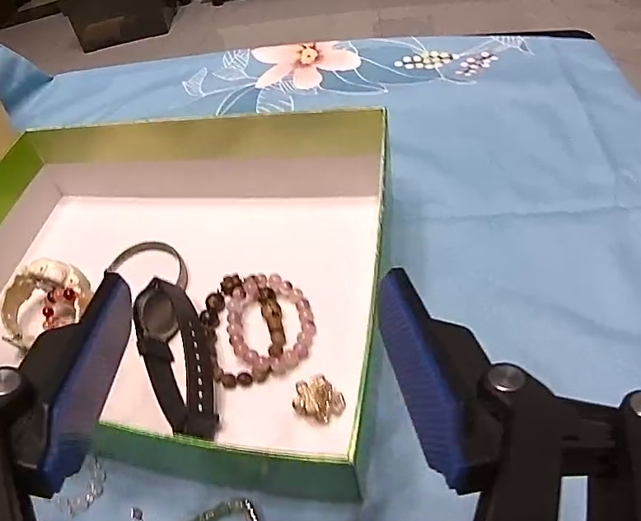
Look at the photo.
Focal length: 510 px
the spot at pixel (203, 348) depth from viewpoint	261 mm
the spot at pixel (48, 138) depth from viewpoint	339 mm
the spot at pixel (101, 253) depth from viewpoint	343 mm
